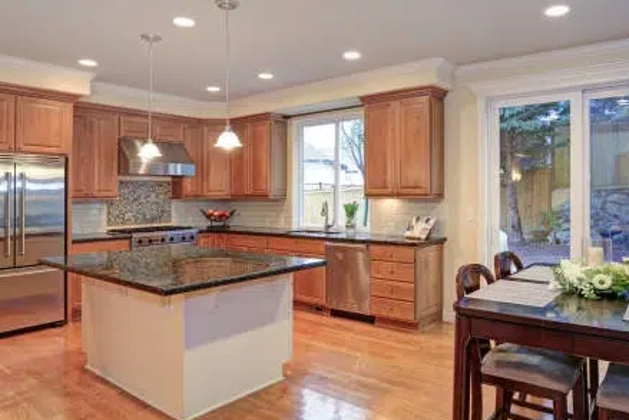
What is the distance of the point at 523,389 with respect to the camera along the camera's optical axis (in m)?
2.08

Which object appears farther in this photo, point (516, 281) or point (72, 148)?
point (72, 148)

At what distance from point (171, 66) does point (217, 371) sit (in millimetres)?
3149

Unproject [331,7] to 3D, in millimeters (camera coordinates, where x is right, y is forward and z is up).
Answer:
(124, 3194, 1402)

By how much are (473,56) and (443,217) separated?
1.65 meters

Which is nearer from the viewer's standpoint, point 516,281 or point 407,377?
point 516,281

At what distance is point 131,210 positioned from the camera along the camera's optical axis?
6.35m

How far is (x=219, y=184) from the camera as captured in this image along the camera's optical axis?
265 inches

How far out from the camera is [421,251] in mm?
4606

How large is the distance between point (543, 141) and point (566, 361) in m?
2.71

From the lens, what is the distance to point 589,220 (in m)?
4.03

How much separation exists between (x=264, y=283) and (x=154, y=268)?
0.74 metres

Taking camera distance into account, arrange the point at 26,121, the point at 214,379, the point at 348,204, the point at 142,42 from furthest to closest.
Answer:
1. the point at 348,204
2. the point at 26,121
3. the point at 142,42
4. the point at 214,379

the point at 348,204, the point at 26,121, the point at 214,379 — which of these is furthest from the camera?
the point at 348,204

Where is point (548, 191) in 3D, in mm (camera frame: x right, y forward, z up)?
(2236, 4290, 177)

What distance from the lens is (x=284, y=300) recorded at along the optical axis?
360 centimetres

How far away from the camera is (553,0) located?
2.92m

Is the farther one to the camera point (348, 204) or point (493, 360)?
point (348, 204)

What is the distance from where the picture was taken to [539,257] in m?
4.37

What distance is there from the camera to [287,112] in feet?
20.0

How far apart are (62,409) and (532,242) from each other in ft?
13.2

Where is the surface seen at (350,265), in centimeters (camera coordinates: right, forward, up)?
(39, 502, -59)

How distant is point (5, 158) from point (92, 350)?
84.7 inches
